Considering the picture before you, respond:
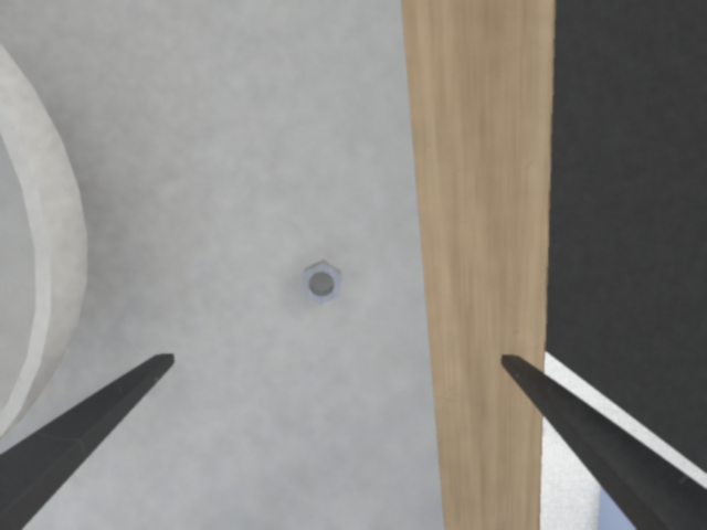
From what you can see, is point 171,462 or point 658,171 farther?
point 658,171

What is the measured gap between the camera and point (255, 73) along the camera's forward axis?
106 mm

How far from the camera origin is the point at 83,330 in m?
0.121

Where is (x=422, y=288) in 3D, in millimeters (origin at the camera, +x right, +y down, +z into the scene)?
(25, 9, 125)

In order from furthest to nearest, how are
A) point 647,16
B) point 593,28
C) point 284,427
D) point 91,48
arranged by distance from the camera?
point 593,28, point 647,16, point 284,427, point 91,48

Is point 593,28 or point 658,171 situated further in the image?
point 593,28

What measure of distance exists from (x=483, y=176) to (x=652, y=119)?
0.432m

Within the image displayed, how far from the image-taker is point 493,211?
0.395 feet

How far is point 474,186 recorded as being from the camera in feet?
0.387

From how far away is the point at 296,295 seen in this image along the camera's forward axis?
123 mm

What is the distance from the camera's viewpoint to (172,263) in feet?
0.386

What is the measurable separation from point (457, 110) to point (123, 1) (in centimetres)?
10.7

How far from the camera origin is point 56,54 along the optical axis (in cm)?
10.2

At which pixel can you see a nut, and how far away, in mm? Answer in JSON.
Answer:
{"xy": [322, 294], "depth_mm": 119}

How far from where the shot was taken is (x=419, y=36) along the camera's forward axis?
107mm

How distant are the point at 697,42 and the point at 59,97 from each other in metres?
0.522

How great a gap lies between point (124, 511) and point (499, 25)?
0.228 metres

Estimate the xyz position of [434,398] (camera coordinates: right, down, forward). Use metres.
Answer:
(0.033, 0.053, 0.135)
